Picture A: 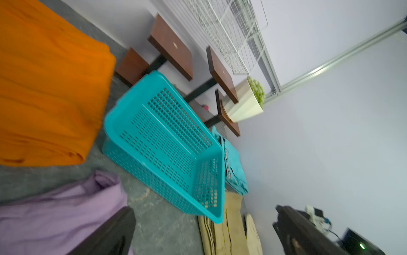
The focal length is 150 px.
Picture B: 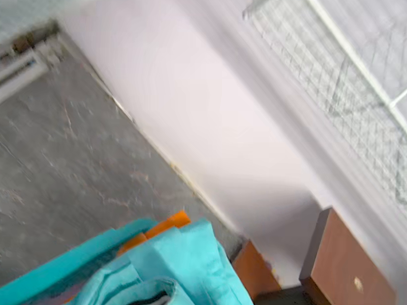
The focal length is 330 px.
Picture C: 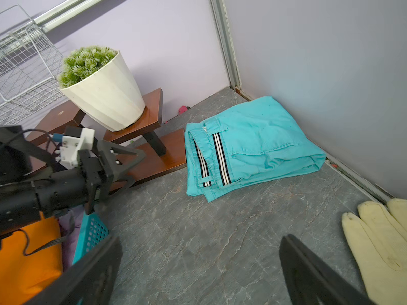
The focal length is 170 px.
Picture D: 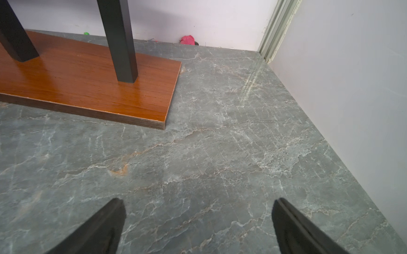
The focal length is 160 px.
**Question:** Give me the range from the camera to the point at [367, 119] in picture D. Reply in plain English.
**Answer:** Relative to the camera, the point at [367, 119] in picture D sits at a depth of 11.1 inches.

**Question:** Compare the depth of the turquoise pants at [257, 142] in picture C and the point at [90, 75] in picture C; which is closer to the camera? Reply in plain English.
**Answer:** Comparing the turquoise pants at [257, 142] in picture C and the point at [90, 75] in picture C, the smaller distance from the camera belongs to the point at [90, 75] in picture C.

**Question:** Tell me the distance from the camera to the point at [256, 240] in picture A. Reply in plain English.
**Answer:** The distance from the camera to the point at [256, 240] in picture A is 28.2 inches.

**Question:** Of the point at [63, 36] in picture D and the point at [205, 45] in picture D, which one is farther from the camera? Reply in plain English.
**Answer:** Comparing the point at [63, 36] in picture D and the point at [205, 45] in picture D, the more distant object is the point at [205, 45] in picture D.

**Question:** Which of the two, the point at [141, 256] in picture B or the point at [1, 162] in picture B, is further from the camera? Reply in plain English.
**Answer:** Of the point at [141, 256] in picture B and the point at [1, 162] in picture B, the one with the larger depth is the point at [1, 162] in picture B.

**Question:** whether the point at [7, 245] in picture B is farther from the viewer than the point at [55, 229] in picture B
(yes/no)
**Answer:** no

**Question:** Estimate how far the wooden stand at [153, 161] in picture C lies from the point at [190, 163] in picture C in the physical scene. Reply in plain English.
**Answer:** A straight line from the point at [190, 163] in picture C to the wooden stand at [153, 161] in picture C would be 5.3 inches long.

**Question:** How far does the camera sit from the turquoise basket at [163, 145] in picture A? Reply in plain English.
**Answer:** Measured from the camera, the turquoise basket at [163, 145] in picture A is 19.1 inches away.

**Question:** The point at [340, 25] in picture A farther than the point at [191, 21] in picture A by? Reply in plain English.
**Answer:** Depth-wise, the point at [340, 25] in picture A exceeds the point at [191, 21] in picture A by 4.1 inches.

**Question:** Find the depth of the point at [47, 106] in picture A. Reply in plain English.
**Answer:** The depth of the point at [47, 106] in picture A is 9.7 inches.

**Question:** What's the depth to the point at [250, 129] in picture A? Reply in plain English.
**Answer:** The point at [250, 129] in picture A has a depth from the camera of 37.5 inches.

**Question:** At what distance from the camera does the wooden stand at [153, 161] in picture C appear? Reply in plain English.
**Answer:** From the lens, the wooden stand at [153, 161] in picture C is about 20.5 inches away.

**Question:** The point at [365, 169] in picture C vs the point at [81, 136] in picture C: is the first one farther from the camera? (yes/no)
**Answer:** yes

